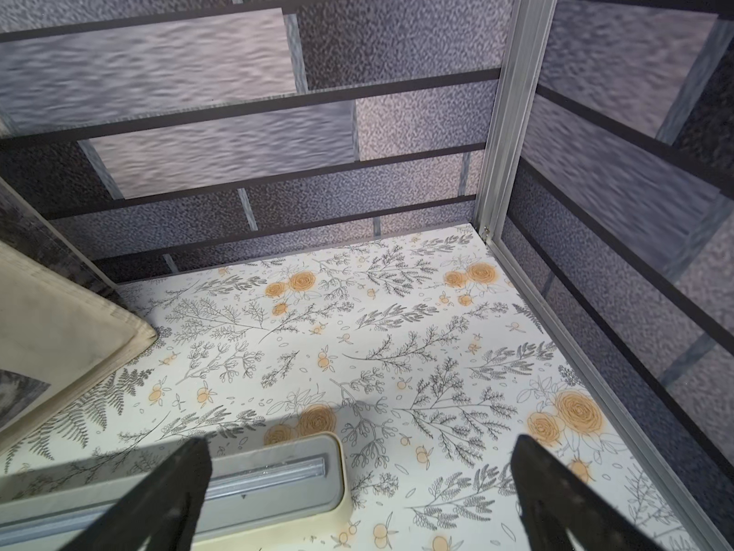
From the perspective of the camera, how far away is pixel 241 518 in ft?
0.700

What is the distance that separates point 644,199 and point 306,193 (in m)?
0.413

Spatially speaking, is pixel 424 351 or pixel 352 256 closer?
pixel 424 351

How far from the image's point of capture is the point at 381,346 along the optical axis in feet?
1.239

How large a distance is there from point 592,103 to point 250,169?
436mm

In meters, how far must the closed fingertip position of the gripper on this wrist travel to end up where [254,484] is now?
0.181

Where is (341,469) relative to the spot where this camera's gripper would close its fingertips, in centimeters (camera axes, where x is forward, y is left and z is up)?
(13.9, 1.7, -8.6)

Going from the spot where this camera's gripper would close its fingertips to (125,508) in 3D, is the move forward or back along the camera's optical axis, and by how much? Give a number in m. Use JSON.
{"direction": "back", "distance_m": 0.031}

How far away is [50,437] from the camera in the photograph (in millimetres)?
317

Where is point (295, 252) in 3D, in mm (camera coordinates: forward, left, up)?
(513, 120, 35)

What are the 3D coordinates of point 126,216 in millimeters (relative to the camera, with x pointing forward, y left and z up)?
(457, 369, 83)

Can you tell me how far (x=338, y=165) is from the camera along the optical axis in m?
0.478

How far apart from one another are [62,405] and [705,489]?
2.154 feet

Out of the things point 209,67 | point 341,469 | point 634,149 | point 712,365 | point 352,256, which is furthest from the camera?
point 352,256

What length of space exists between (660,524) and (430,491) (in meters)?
0.179

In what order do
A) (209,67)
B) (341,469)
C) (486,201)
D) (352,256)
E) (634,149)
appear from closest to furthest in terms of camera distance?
(341,469), (634,149), (209,67), (352,256), (486,201)

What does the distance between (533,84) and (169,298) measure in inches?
23.26

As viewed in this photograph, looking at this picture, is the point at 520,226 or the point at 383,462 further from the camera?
the point at 520,226

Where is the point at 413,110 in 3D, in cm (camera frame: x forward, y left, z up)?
(45.3, -6.7, 22.3)

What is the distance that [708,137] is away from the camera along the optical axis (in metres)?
0.251

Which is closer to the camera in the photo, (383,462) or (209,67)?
(383,462)

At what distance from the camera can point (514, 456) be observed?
9.5 centimetres

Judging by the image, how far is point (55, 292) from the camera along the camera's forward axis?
29.6 cm

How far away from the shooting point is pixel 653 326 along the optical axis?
315mm

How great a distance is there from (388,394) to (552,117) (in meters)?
0.386

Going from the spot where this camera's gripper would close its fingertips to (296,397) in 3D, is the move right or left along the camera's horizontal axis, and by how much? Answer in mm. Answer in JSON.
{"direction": "left", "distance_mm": 76}

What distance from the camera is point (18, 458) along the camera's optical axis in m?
0.303
